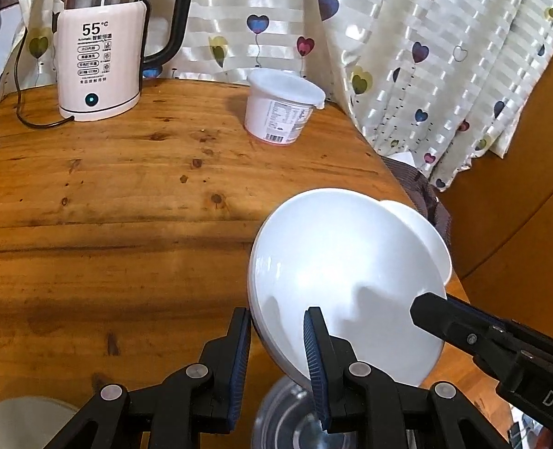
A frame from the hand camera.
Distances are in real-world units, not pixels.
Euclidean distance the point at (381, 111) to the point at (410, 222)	505 mm
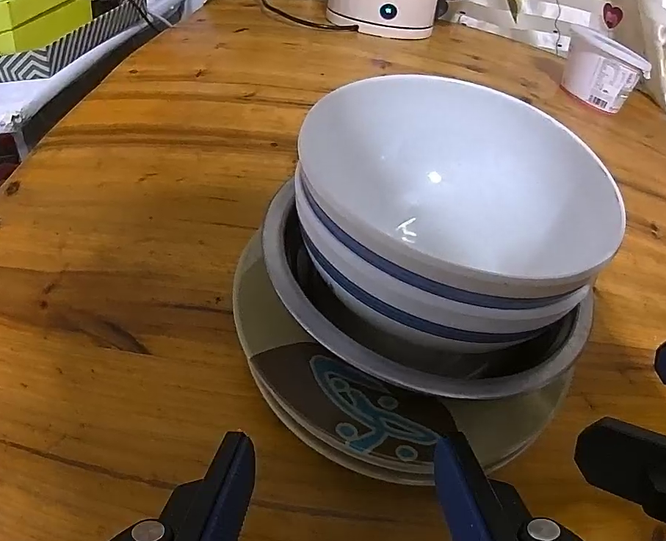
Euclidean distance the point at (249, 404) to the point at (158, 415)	39 mm
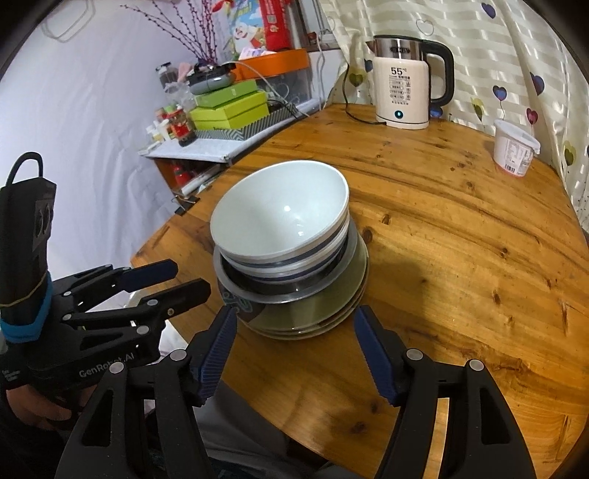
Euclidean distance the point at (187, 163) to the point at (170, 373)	1148 mm
